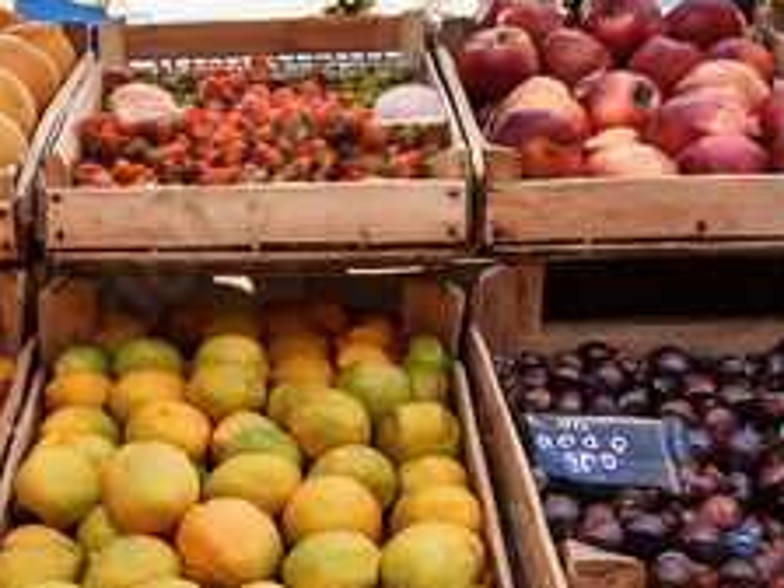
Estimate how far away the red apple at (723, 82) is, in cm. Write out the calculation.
Endpoints: (683, 77), (765, 99)
Real size ≈ 25.7 cm
Size in pixels = √((765 − 683)² + (99 − 77)²) = 85 px
Focal length ≈ 1010 px
Depth = focal length × real size / size in pixels = 1010 × 25.7 / 85 = 305.4 cm
